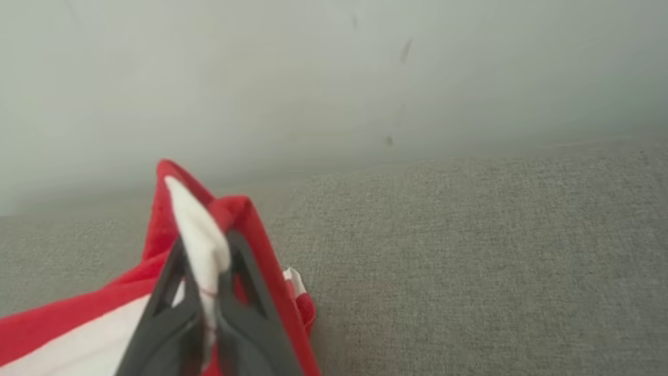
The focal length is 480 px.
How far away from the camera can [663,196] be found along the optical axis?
0.197m

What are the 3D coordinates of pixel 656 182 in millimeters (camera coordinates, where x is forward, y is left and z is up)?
(203, -117, 2)

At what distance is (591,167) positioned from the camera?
21.1 centimetres

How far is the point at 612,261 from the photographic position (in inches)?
7.02

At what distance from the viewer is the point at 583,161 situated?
0.214 m

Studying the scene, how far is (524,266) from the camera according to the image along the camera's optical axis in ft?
0.591

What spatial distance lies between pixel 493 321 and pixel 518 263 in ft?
0.081

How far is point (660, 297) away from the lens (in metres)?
0.168

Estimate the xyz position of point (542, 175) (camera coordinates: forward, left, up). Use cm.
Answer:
(21.0, -8.0, 0.5)

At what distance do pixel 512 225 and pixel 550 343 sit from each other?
4.8 cm

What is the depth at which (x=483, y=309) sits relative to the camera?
0.562ft

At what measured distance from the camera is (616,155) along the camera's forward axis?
0.709ft

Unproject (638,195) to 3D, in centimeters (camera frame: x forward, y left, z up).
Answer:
(19.8, -10.8, -0.3)

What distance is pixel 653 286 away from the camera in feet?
0.561
